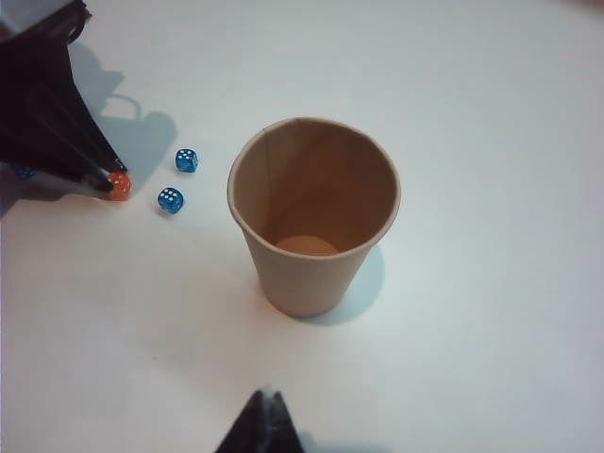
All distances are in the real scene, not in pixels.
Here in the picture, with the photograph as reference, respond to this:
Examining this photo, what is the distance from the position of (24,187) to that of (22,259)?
56mm

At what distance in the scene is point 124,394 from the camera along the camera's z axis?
0.224 metres

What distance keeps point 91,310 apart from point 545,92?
1.279 feet

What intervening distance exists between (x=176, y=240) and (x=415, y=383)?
0.548 feet

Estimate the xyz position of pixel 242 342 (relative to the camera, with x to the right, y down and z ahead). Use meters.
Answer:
(-0.037, 0.066, 0.242)

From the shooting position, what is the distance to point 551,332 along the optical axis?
0.839 ft

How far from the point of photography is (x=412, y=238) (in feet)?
0.937

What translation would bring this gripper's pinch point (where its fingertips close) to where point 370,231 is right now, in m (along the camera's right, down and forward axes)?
(0.040, -0.034, 0.115)

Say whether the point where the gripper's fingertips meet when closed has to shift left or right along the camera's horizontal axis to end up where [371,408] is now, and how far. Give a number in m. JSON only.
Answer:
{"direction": "right", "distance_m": 0.043}

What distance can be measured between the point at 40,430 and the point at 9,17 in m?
0.190

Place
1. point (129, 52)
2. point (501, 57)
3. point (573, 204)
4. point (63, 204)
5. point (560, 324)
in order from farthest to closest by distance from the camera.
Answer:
point (501, 57) > point (129, 52) > point (573, 204) > point (63, 204) > point (560, 324)

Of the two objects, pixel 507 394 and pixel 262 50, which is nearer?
pixel 507 394

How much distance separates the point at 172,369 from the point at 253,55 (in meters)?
0.271

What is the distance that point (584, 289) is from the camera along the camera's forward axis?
273 millimetres

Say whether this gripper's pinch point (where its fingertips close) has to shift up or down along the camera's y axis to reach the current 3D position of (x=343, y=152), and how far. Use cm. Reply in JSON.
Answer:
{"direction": "up", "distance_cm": 7.3}

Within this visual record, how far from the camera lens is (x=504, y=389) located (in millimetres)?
236

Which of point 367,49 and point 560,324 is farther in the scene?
point 367,49

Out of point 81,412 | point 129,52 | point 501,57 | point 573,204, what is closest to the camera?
point 81,412

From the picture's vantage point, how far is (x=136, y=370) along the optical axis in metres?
0.231

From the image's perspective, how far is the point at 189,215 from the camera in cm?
28.5

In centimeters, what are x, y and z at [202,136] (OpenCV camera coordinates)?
(-7.9, -6.7, 32.4)

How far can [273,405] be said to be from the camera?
22.5 cm

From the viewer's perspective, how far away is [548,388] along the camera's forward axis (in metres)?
0.238

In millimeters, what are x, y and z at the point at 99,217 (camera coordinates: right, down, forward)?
(-135, -5, 281)

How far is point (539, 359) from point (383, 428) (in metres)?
0.101

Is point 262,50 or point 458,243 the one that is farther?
point 262,50

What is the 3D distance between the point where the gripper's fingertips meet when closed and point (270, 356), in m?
0.148
